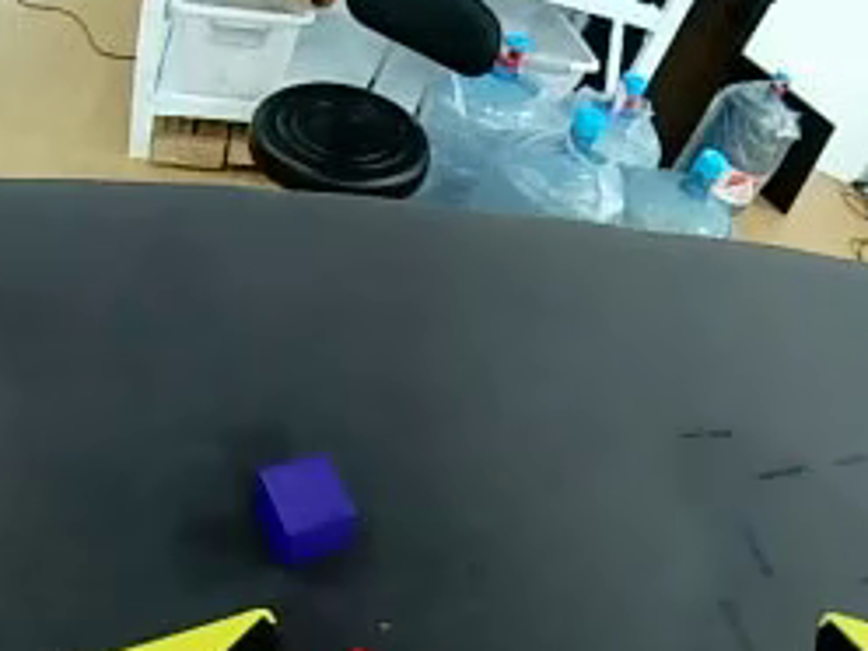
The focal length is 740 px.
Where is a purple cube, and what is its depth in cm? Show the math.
Pixel: (309, 516)
Endpoints: (287, 463), (322, 555)
Size in pixels = sqrt((322 - 287)^2 + (555 - 463)^2) = 98 px
Actual size ≈ 3.8 cm
Distance = focal length * actual size / size in pixels = 740 * 3.8 / 98 = 28.7 cm
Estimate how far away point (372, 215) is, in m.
0.434
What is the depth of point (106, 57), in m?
1.569
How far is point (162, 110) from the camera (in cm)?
134.4
